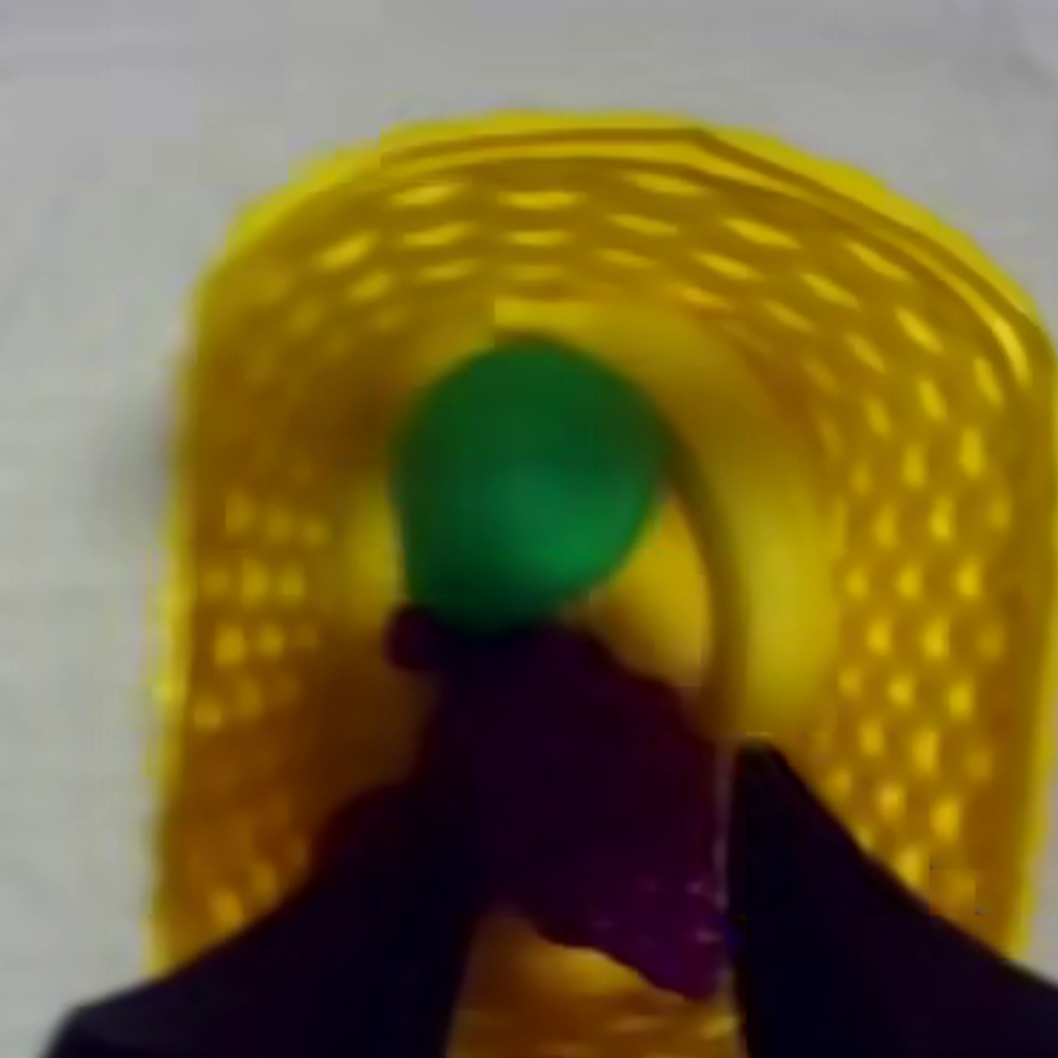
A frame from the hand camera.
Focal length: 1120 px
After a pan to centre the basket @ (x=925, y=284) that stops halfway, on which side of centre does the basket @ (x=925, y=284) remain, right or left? right
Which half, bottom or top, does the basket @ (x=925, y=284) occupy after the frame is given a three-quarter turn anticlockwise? bottom
